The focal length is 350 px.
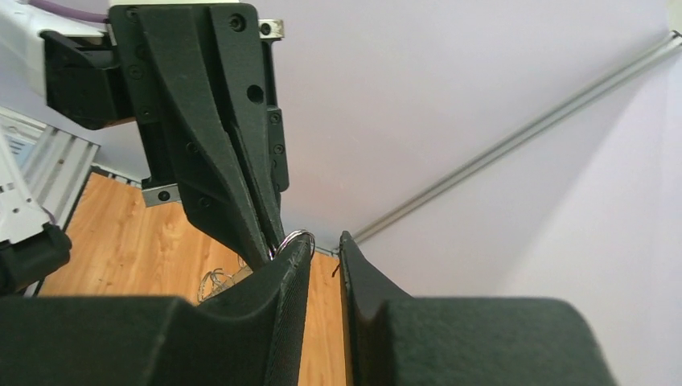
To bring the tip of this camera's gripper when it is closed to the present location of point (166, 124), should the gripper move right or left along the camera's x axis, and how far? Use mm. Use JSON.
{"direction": "left", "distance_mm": 69}

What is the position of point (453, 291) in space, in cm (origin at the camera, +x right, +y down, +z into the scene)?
(27.5, 23.9, 82.2)

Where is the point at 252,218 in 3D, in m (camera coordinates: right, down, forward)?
(-0.033, 0.011, 0.135)

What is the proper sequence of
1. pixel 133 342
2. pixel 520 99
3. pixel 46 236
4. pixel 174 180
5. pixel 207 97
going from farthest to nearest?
pixel 520 99 → pixel 46 236 → pixel 174 180 → pixel 207 97 → pixel 133 342

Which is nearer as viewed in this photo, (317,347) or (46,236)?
(46,236)

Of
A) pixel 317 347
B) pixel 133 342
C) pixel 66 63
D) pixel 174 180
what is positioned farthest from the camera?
pixel 317 347

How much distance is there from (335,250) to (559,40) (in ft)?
2.621

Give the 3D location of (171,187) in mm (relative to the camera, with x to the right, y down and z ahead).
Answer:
(-86, -2, 178)

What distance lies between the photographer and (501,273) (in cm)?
75.9

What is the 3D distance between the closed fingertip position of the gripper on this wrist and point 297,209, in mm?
815

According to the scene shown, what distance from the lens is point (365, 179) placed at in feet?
2.953

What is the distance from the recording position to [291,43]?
1.963 feet

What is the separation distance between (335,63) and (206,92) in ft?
1.749

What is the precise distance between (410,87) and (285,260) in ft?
2.161

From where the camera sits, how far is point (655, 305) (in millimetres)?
564

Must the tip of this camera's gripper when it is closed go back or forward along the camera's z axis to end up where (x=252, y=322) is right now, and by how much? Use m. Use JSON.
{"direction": "back", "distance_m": 0.095}

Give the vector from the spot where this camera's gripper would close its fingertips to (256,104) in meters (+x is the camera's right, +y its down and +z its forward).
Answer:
(-0.030, -0.058, 0.004)

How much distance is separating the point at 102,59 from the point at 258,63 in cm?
14.6

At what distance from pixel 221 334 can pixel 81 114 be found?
26.5 cm

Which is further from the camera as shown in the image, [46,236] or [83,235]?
[83,235]

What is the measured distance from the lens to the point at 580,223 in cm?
68.4

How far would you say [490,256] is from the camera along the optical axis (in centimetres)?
78.9

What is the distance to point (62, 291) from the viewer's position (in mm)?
544

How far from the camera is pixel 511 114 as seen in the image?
2.601 ft

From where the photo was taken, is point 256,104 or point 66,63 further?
point 66,63

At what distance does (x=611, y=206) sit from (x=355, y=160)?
52.6 cm

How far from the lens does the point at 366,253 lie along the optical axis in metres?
1.066
